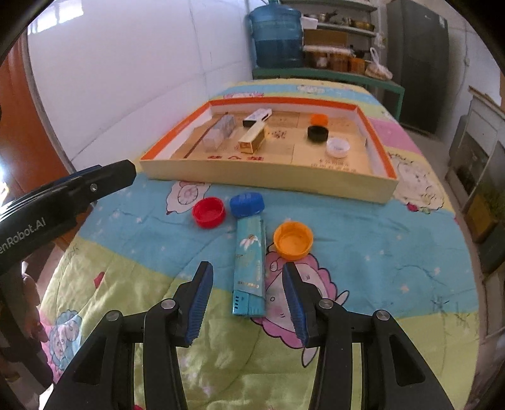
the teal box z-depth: 15 cm.
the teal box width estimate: 2 cm.
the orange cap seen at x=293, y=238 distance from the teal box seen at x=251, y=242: 3 cm.
